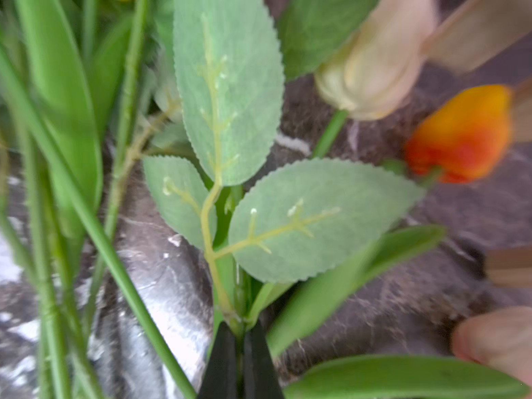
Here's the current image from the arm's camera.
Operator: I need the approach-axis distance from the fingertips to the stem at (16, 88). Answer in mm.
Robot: 28
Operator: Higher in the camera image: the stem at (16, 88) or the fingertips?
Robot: the stem at (16, 88)
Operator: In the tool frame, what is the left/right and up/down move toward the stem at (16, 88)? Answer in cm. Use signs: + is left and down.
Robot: [7.9, -8.6]
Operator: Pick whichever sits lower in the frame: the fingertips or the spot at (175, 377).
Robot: the spot at (175, 377)
